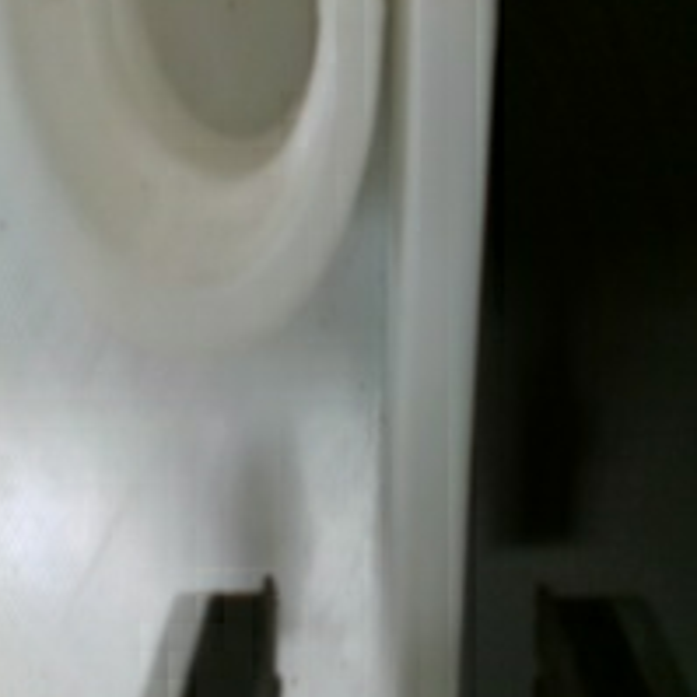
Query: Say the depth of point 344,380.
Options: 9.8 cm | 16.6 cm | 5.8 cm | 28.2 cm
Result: 9.8 cm
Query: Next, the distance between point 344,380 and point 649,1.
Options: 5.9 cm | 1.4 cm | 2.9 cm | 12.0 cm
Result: 5.9 cm
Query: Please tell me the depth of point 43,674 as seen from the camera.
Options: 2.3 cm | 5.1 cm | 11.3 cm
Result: 11.3 cm
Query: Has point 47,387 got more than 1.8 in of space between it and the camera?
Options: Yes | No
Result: Yes
